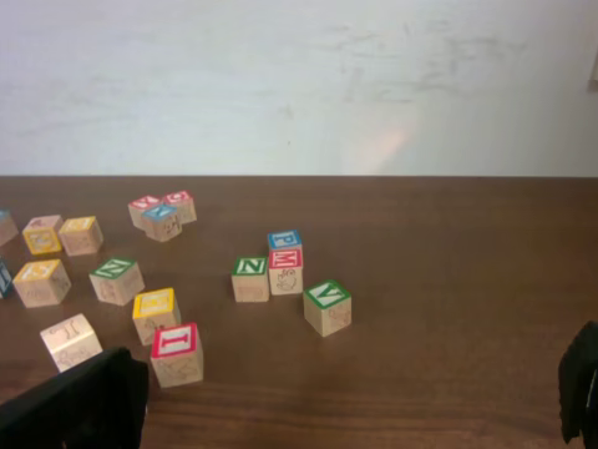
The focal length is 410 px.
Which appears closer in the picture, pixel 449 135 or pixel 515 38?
pixel 515 38

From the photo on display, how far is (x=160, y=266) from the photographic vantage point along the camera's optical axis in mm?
441

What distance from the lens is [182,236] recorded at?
1.621 ft

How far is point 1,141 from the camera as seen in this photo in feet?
2.168

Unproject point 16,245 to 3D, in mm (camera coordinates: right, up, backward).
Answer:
(-325, -24, -494)

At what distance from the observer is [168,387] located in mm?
303

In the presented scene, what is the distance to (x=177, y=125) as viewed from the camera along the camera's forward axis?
620 mm

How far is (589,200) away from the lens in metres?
0.528

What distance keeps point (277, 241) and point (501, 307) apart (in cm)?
22.2

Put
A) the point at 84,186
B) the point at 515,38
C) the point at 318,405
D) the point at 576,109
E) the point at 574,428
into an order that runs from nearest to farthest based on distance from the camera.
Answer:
1. the point at 574,428
2. the point at 318,405
3. the point at 515,38
4. the point at 576,109
5. the point at 84,186

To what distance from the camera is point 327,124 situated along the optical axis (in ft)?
1.956

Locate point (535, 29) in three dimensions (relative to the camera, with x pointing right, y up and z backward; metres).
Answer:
(0.313, 0.259, -0.507)

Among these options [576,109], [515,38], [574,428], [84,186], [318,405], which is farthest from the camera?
[84,186]

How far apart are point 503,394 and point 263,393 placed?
172 mm

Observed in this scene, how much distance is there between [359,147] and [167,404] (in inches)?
17.35

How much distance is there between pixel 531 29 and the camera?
50.8 cm

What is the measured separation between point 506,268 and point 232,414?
300 millimetres

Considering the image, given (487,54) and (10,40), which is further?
(10,40)

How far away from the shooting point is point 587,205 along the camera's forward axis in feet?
1.687

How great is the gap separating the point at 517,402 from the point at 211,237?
35.3cm

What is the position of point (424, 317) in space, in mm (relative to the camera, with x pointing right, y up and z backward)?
(111, -82, -349)

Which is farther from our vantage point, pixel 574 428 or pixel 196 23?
pixel 196 23

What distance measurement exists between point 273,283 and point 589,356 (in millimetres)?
315
